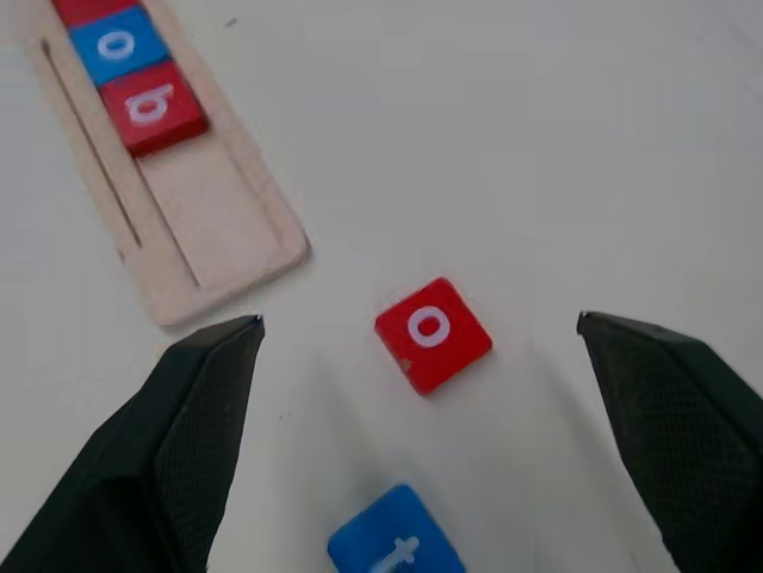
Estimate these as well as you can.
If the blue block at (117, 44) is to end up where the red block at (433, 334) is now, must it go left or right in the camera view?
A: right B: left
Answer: A
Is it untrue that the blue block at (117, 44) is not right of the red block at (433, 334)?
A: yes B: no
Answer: B
